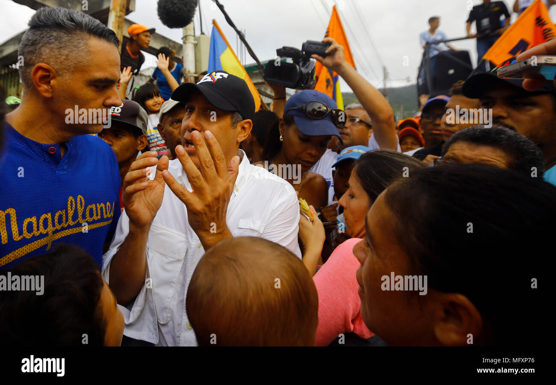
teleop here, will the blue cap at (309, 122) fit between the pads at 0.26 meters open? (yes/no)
yes

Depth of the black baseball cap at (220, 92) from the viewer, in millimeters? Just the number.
1108

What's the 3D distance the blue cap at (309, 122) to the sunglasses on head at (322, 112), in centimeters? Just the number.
6.3

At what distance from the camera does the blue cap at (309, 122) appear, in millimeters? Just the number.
1533

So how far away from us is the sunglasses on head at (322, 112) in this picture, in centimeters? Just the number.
154.1

